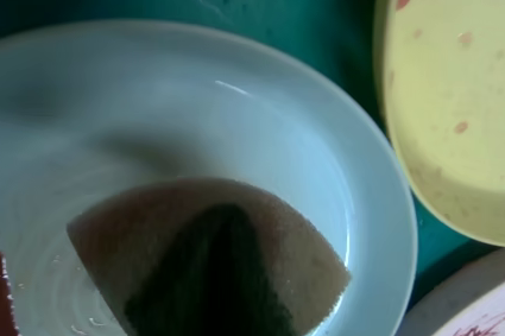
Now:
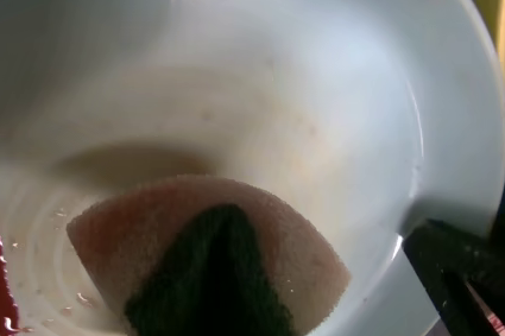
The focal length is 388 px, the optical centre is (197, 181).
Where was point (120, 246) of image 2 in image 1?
on the gripper
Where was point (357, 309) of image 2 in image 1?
out of view
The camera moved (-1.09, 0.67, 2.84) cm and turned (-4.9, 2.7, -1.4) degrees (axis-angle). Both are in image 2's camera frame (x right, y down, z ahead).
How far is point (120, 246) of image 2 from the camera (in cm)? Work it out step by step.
In image 1: it moves with the camera, so can't triangulate
Depth by eye ≈ 7.9 cm
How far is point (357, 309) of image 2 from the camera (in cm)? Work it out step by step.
In image 1: out of view, so can't triangulate
Depth by eye ≈ 14.1 cm
